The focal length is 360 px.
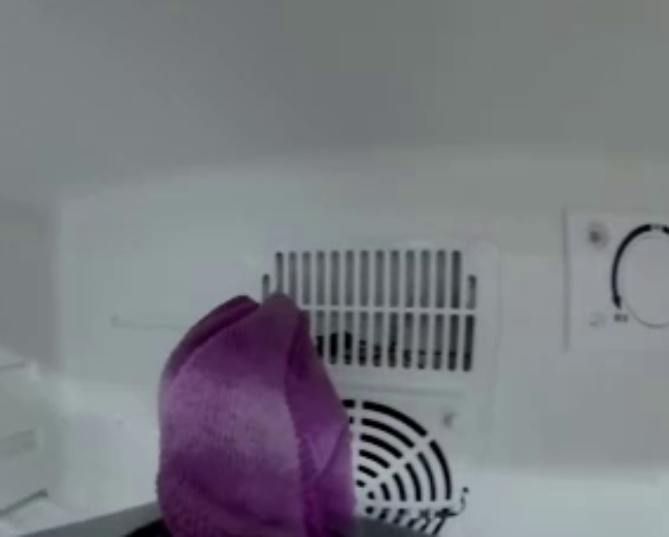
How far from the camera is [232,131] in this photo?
0.121m

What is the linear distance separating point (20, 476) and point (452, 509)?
22.0 centimetres

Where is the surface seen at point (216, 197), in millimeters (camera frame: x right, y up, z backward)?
(-48, 30, -143)

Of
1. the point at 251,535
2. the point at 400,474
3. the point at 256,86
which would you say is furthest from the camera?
the point at 400,474

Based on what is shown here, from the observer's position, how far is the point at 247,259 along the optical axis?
140 millimetres

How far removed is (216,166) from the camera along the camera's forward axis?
0.460 feet

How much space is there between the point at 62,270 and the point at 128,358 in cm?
6.4

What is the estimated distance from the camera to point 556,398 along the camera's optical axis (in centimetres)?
12.4

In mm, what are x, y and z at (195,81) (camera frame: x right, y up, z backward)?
(-36, 54, -91)

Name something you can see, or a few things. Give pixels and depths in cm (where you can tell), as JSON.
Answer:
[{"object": "thermostat dial", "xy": [655, 275]}, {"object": "purple cloth", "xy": [247, 426], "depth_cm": 8.4}, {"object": "round fan grille", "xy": [412, 471], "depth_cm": 12.2}]

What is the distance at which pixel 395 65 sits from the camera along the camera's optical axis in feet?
0.301

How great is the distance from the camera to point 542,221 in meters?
0.131

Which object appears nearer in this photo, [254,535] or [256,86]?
[254,535]

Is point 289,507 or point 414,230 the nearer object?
point 289,507

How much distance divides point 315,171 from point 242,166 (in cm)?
2.9

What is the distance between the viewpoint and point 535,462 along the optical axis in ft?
0.399

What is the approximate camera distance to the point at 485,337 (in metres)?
0.130

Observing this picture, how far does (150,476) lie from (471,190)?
0.624ft
